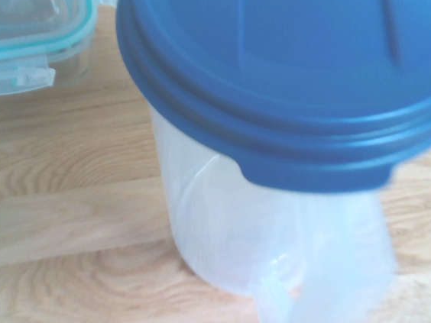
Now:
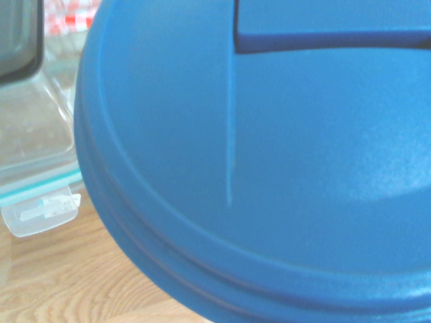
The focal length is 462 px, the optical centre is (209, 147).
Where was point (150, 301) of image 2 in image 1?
[110, 180]
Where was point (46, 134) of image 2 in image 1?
[29, 4]
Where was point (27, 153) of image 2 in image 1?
[7, 19]
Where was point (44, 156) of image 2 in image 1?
[25, 24]
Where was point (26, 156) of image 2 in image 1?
[6, 21]
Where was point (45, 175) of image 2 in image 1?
[23, 40]
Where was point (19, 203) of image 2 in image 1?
out of view
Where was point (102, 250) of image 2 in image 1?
[69, 129]
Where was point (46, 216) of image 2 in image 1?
[18, 82]
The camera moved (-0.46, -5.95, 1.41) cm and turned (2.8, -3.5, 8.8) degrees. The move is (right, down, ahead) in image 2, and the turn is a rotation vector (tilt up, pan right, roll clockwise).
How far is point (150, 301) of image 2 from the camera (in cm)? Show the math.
Same point in image 1: (110, 180)
Lens distortion: small
With the camera's turn undone = (110, 180) rotated by (-2.8, 3.5, -8.8) degrees = (146, 215)
Disparity in y = 215 - 301 = -86 px
Pixels from centre = 215 - 147 = 68 px
Depth = (focal length * move down - pixels from centre * move ahead) / disparity = (462 * (-5.95) - 68 * 1.41) / (-86) = (-2748.9 - 95.88) / (-86) = -2844.78 / (-86) = 33.1 cm
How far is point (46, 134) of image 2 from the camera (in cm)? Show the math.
Same point in image 1: (29, 4)
Lens distortion: small
With the camera's turn undone = (29, 4) rotated by (-2.8, 3.5, -8.8) degrees = (45, 57)
Disparity in y = 57 - 134 = -77 px
Pixels from centre = 57 - 147 = -90 px
Depth = (focal length * move down - pixels from centre * move ahead) / disparity = (462 * (-5.95) - (-90) * 1.41) / (-77) = (-2748.9 - (-126.9)) / (-77) = -2622 / (-77) = 34.1 cm
